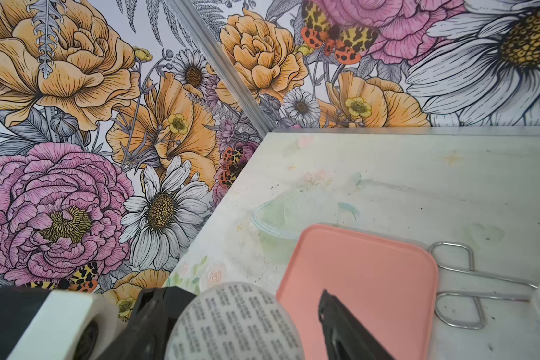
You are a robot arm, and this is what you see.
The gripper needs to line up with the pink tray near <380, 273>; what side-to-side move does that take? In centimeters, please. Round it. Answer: 22 cm right.
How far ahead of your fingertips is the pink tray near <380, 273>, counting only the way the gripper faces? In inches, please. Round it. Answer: Close to 7 in.
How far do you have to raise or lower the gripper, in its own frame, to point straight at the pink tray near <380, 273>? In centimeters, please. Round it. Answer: Go 19 cm down.
